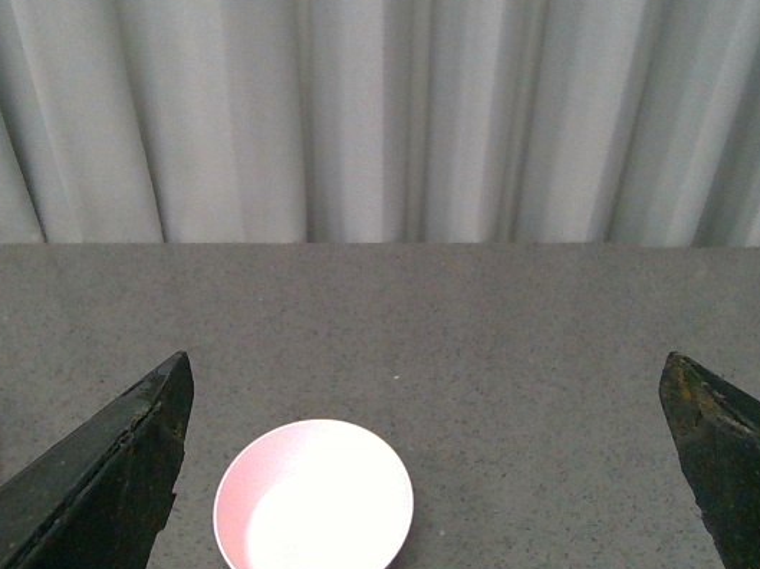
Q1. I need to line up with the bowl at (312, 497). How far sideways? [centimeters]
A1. Left by 4.8 cm

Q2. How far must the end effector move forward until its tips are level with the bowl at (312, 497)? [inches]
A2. 7.0 in

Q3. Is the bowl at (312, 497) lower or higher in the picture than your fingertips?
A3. Lower

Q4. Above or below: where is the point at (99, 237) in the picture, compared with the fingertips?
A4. Above

